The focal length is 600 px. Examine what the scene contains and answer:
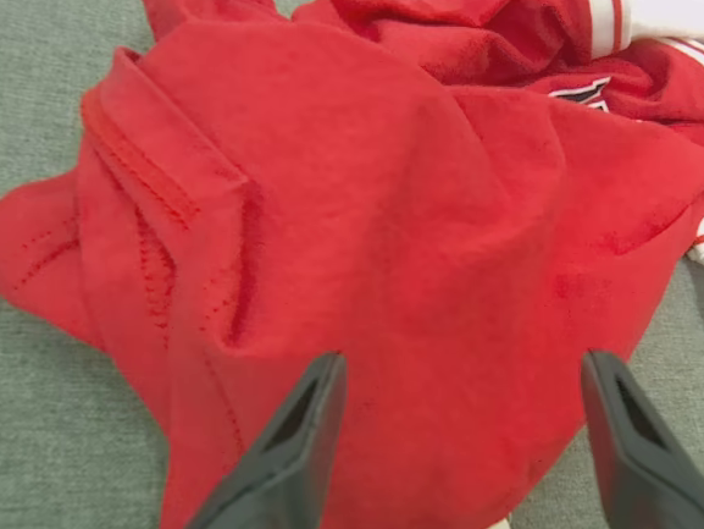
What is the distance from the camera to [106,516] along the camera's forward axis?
12.9 centimetres

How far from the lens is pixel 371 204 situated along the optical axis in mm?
140

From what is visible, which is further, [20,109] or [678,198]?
[678,198]

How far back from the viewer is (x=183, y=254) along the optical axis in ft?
0.42

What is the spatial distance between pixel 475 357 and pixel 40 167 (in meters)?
0.12

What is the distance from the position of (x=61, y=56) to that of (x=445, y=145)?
0.407 feet

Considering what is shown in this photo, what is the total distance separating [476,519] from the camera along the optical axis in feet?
0.46

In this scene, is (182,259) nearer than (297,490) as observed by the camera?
No

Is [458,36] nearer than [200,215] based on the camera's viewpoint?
No

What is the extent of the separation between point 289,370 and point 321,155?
0.05 metres

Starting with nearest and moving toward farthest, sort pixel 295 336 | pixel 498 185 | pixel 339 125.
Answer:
pixel 295 336, pixel 339 125, pixel 498 185

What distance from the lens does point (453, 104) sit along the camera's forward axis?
164 mm

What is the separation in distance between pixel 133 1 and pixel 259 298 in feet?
0.51

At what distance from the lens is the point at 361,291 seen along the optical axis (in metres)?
0.13

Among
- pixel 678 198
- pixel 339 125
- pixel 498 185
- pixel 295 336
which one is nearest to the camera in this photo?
pixel 295 336

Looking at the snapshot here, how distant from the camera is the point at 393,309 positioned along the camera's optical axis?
0.459 ft

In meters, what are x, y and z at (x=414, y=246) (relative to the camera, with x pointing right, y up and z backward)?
(0.015, 0.004, -0.148)

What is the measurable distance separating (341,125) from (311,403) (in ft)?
0.25

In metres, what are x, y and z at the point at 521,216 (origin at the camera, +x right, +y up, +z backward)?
(0.047, 0.013, -0.163)

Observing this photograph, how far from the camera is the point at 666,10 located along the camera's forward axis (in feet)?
0.87

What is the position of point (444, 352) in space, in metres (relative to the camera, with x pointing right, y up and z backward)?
(0.023, -0.022, -0.145)

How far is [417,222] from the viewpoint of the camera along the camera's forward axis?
0.15 m

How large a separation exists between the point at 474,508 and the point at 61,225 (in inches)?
4.44
